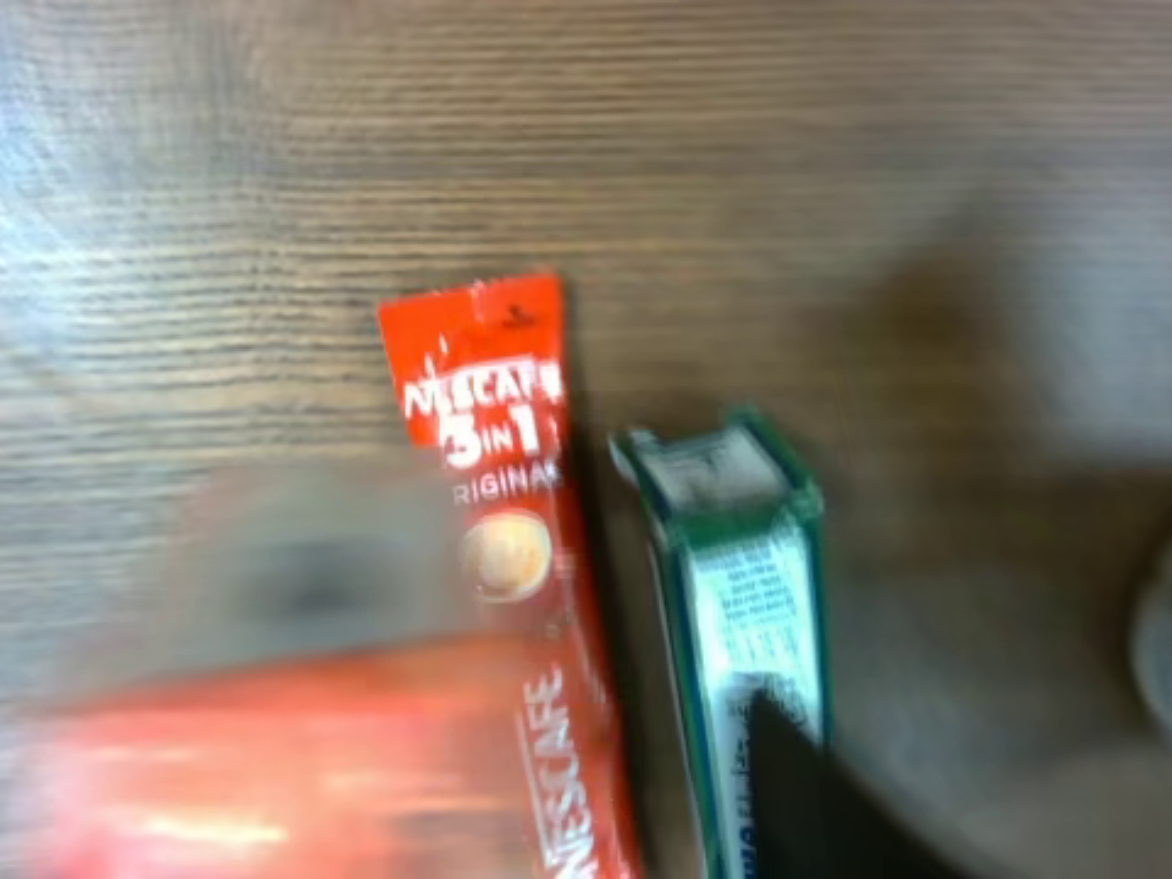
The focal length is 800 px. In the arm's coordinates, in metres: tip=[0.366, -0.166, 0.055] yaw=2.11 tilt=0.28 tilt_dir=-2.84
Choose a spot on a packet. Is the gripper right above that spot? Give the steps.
Packet: pixel (731, 496)
Where the gripper would land: (498, 559)
Gap right in the image ≈ 0.039 m
Gap up in the image ≈ 0.016 m
Image right, in the arm's axes = (cos(yaw), sin(yaw)) = (cos(2.11), sin(2.11)) = (-0.513, 0.858)
Image up, in the arm's axes = (-sin(yaw), cos(yaw)) = (-0.858, -0.513)
Move = gap right × image right + gap up × image up = 0.039 × (-0.513, 0.858) + 0.016 × (-0.858, -0.513) = (-0.034, 0.025) m
New position = tip + move = (0.366, -0.166) + (-0.034, 0.025) = (0.332, -0.141) m
Length of the move = √((-0.034)² + 0.025²) = 0.042 m
Lined up (within 0.02 m)? 0.042 ≥ 0.02, so no
